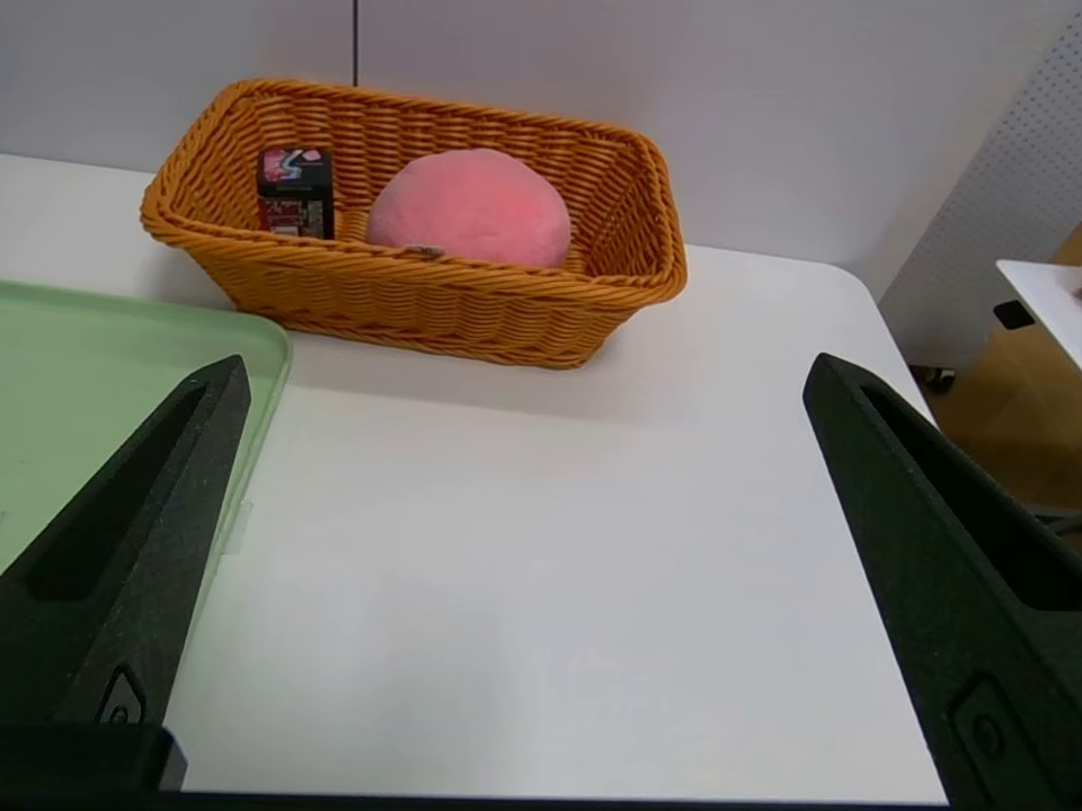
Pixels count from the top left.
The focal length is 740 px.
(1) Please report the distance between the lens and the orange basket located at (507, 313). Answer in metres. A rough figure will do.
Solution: 0.40 m
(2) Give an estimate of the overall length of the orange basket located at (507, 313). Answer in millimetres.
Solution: 290 mm
